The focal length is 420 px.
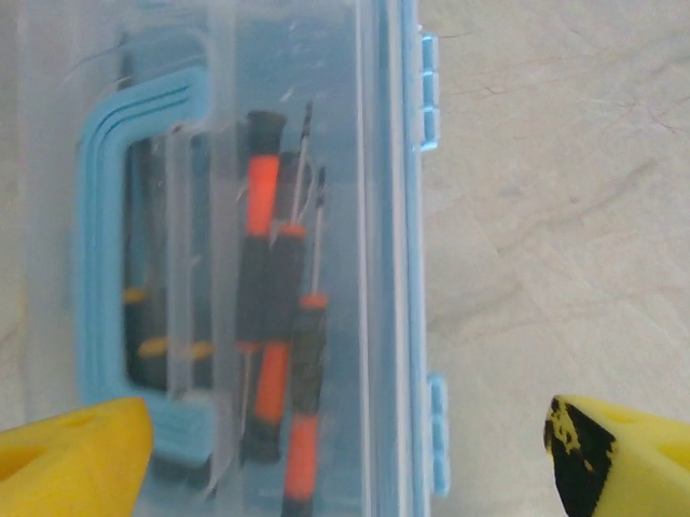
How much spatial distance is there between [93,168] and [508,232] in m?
0.203

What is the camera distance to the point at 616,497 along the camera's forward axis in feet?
0.230

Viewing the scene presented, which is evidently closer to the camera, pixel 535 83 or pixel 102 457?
pixel 102 457

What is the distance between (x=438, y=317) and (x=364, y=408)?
0.098 metres

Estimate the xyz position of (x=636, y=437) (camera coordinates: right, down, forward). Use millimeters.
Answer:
(49, 30, 70)

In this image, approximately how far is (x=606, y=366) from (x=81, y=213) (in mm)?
258

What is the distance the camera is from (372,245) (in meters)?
0.162

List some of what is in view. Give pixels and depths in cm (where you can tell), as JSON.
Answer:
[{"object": "lid", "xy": [323, 129]}, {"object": "blue handle", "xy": [106, 259], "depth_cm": 14.8}]

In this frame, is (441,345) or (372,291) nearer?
(372,291)

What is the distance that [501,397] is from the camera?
0.235 m

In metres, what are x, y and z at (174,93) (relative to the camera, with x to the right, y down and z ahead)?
(-0.056, -0.057, 0.143)

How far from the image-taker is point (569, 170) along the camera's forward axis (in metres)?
0.232

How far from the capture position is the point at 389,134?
16.3 cm

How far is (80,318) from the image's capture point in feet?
0.492

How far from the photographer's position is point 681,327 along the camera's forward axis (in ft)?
0.722

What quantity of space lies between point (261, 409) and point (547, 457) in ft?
0.544

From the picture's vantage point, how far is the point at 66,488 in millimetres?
67

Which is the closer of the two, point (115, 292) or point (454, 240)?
point (115, 292)
